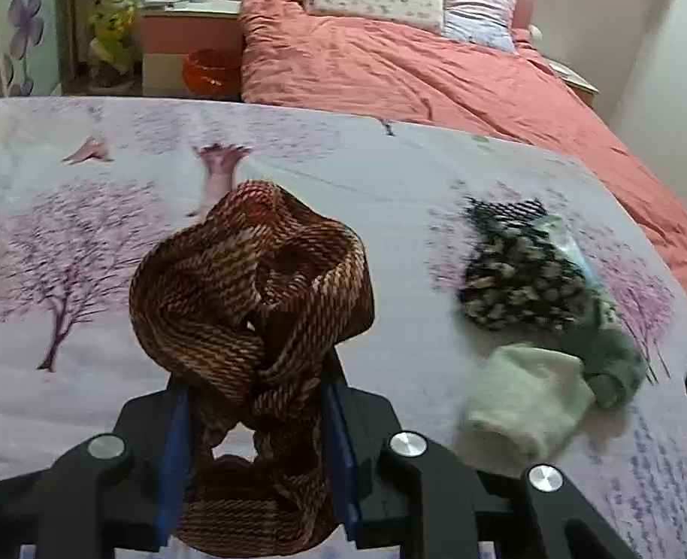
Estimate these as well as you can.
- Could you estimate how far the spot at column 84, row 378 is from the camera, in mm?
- ~180 millimetres
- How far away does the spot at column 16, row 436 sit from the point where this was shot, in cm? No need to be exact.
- ~15 centimetres
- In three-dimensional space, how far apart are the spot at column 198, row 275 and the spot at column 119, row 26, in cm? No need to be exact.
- ~209 centimetres
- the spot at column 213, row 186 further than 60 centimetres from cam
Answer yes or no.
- No
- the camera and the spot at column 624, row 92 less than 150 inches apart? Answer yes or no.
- Yes
